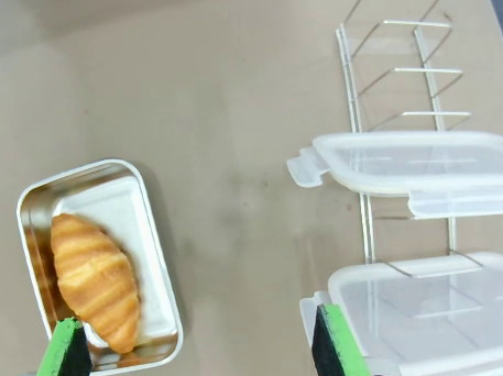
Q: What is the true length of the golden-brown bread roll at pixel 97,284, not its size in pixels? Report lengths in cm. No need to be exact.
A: 12 centimeters.
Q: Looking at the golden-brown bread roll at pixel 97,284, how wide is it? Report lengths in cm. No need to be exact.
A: It measures about 7 centimeters.
